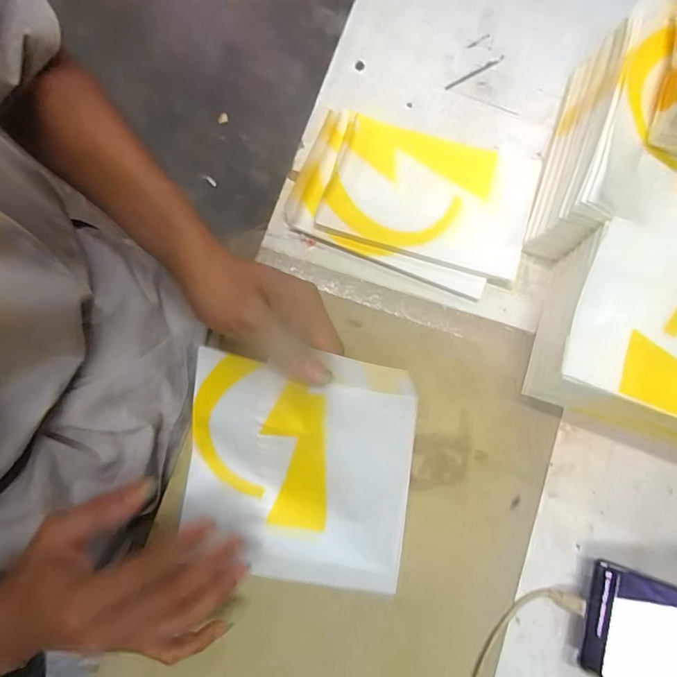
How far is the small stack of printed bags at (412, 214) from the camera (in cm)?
39.6
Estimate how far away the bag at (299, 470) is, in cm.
33.4
